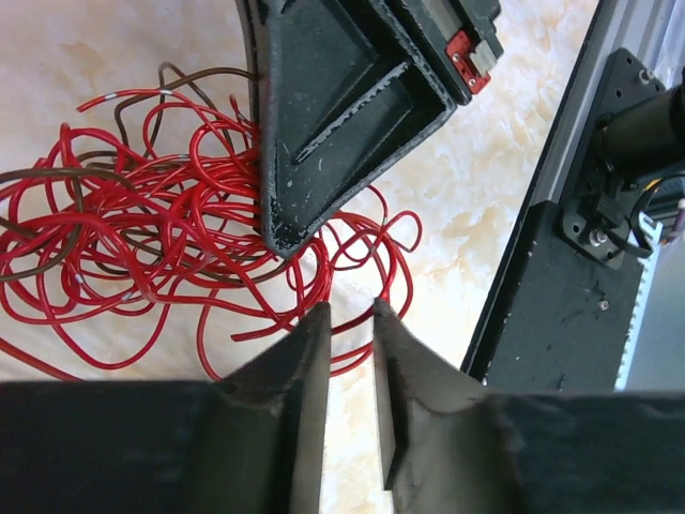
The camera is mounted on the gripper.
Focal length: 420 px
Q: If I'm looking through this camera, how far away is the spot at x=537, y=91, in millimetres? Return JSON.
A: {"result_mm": 338}
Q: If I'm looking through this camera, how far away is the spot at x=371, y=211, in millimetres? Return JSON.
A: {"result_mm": 264}
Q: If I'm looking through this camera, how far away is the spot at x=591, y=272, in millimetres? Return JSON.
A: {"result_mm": 330}
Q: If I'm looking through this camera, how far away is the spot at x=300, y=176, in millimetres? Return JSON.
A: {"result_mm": 143}
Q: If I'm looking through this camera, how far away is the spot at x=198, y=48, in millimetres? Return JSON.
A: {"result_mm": 234}
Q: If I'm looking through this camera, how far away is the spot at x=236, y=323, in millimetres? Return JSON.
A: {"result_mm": 224}
